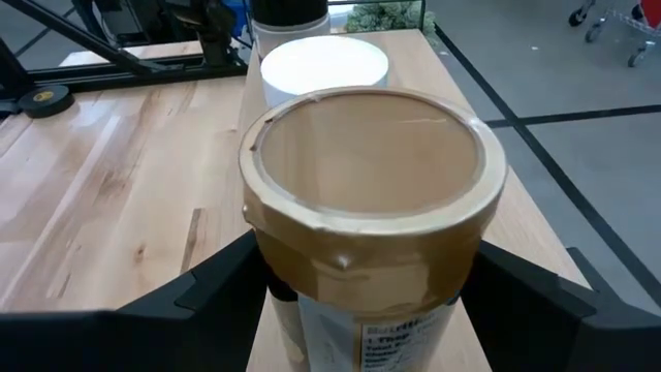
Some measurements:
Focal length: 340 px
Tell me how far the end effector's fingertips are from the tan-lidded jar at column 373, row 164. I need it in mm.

It's 30mm.

